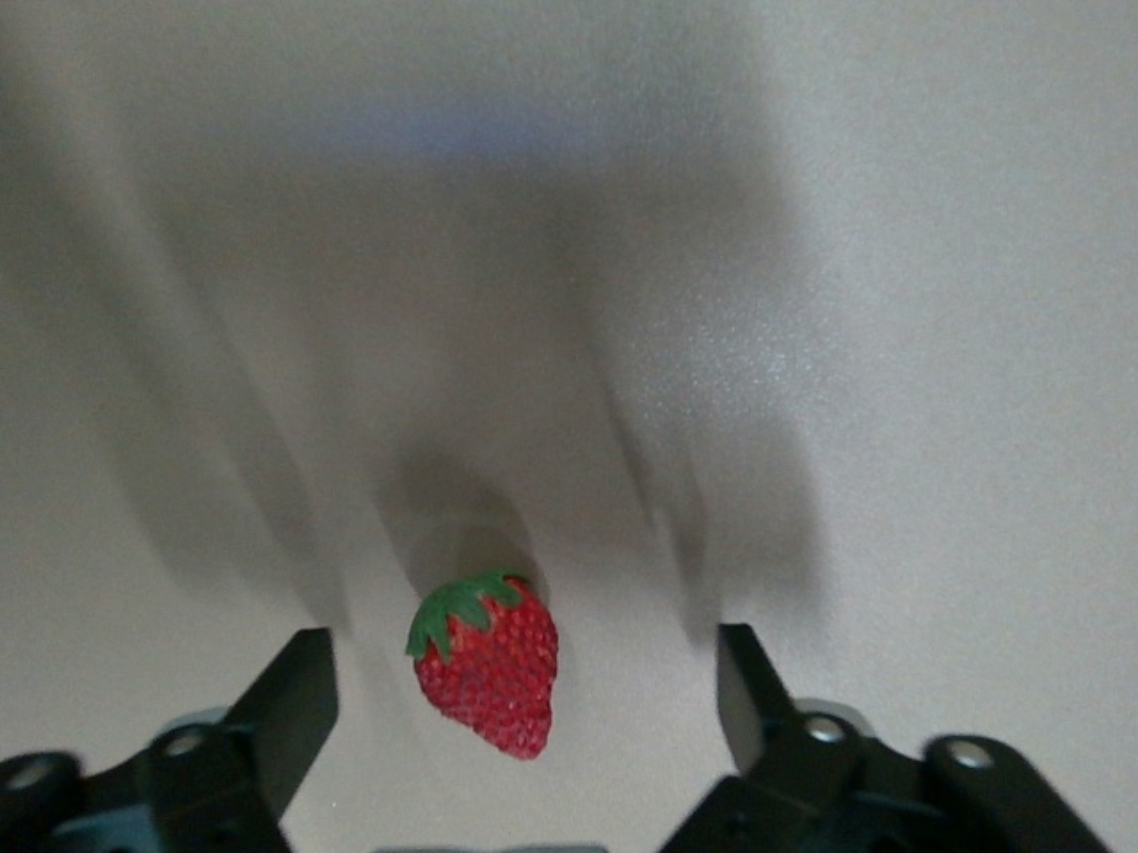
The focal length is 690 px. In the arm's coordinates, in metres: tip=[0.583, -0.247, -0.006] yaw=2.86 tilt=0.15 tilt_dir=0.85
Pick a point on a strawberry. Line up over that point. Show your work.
Strawberry: pixel (484, 635)
Going straight down, the gripper lands at: (528, 679)
Offset right in the picture ≈ -0.006 m
Offset up in the picture ≈ 0.023 m
Picture right, in the arm's axes = (cos(yaw), sin(yaw)) = (cos(2.86), sin(2.86)) = (-0.961, 0.278)
Picture up, in the arm's axes = (-sin(yaw), cos(yaw)) = (-0.278, -0.961)
Move = offset right × picture right + offset up × picture up = -0.006 × (-0.961, 0.278) + 0.023 × (-0.278, -0.961) = (-0.001, -0.024) m
New position = tip + move = (0.583, -0.247) + (-0.001, -0.024) = (0.582, -0.271) m
Distance to move = √((-0.001)² + (-0.024)²) = 0.024 m
Lined up before the move (within 0.02 m)? 0.024 ≥ 0.02, so no
